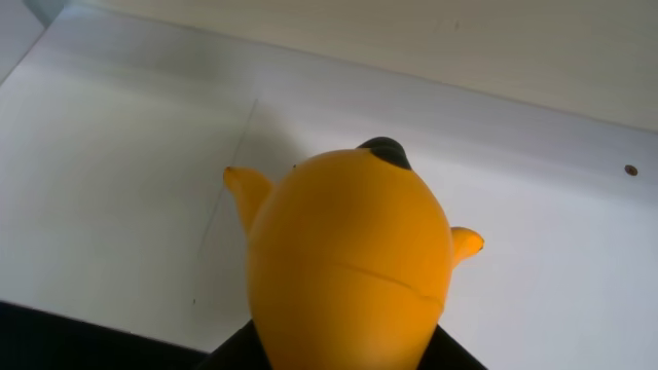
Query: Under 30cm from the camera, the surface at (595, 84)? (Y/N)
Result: Y.
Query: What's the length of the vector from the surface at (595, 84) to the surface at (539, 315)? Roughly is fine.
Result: ~15cm.
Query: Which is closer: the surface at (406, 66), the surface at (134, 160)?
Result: The surface at (134, 160).
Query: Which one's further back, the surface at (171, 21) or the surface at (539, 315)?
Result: The surface at (171, 21).
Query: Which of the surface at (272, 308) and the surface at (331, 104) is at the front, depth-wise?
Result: The surface at (272, 308).
